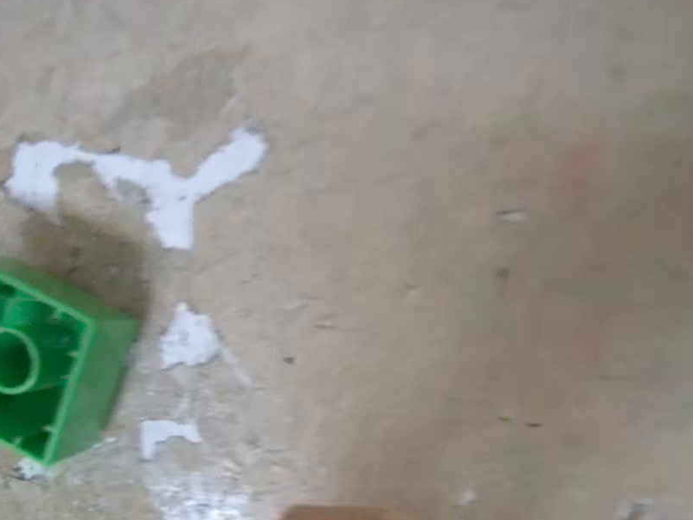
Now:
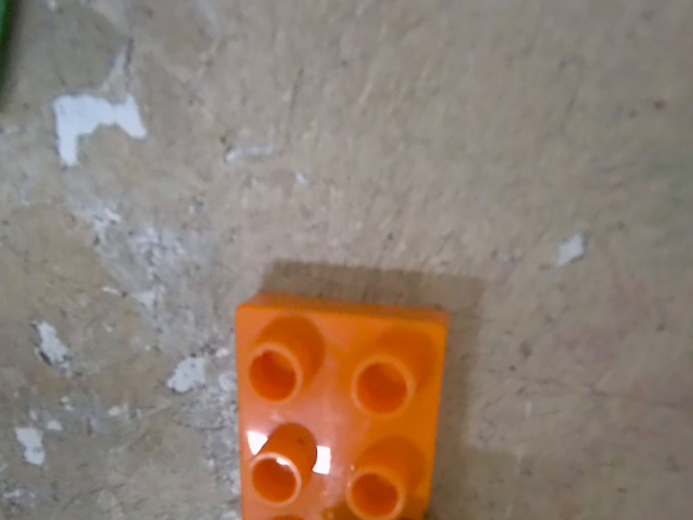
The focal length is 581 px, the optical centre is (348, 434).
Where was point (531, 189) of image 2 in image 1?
[441, 464]
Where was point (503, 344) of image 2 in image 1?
out of view
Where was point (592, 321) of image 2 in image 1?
out of view
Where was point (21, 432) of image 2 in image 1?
out of view
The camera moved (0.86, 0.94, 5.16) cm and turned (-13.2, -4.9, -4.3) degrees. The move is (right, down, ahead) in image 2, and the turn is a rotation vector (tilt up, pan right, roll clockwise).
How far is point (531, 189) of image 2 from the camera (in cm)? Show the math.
In image 1: (441, 464)
Lens distortion: small, but non-square pixels can throw off triangulation
Estimated depth ≈ 8.1 cm
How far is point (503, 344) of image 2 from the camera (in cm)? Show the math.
In image 1: out of view, so can't triangulate
Estimated depth ≈ 9.0 cm
